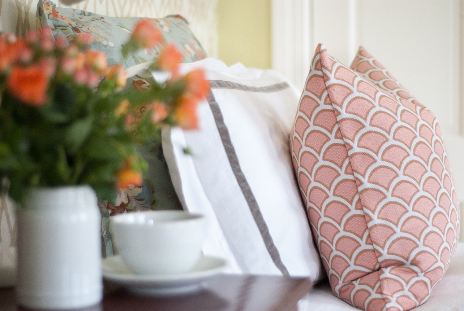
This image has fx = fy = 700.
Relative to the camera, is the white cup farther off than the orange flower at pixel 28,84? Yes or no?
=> yes
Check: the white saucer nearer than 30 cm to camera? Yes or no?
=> no
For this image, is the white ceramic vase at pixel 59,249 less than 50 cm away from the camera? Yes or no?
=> no
